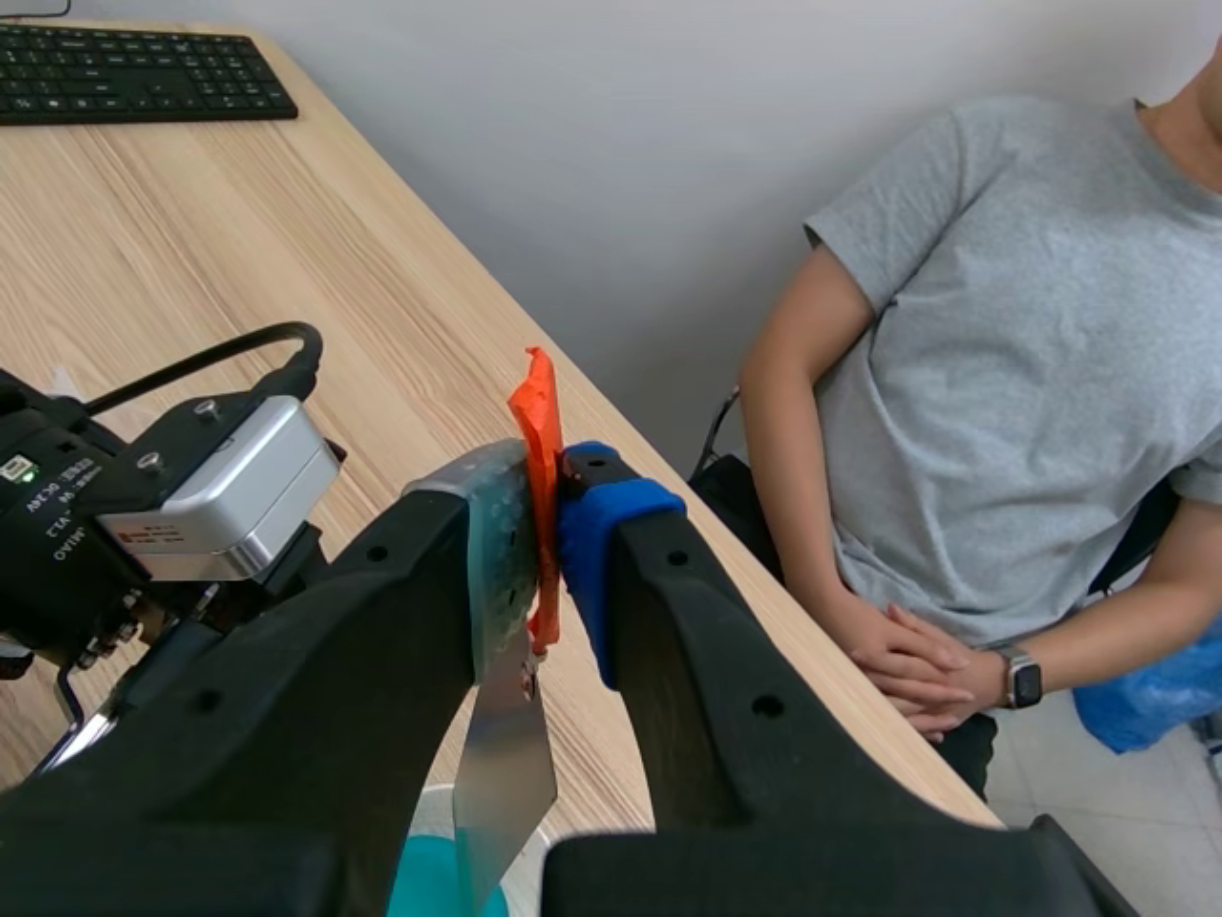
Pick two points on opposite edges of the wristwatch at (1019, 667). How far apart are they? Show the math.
Real span ≈ 5.9 cm
Edge pixels: (1013, 644), (1029, 705)
Span in pixels = √((1029 - 1013)² + (705 - 644)²) = 63 px
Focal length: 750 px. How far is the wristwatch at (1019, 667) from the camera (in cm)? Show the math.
Distance = focal length × real span / span in pixels = 750 × 5.9 / 63 = 70.2 cm
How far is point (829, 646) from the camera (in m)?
0.536
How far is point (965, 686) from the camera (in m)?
0.698
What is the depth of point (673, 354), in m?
1.092
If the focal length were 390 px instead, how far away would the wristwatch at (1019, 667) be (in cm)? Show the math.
Distance = focal length × real span / span in pixels = 390 × 5.9 / 63 = 36.5 cm
